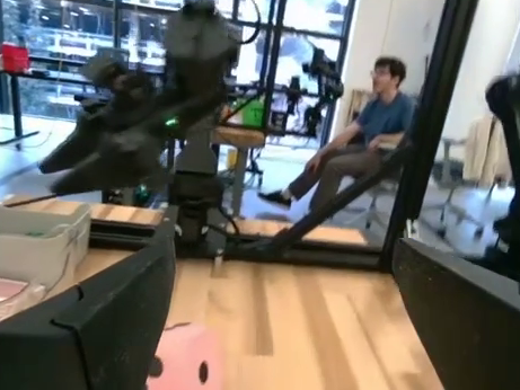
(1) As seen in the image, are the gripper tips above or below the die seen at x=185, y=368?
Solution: above
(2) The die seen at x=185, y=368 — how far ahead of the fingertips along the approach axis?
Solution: about 0.128 metres
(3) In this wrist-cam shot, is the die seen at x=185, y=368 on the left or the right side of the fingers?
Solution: left
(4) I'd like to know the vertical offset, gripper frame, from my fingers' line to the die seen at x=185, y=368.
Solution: down by 0.176 metres
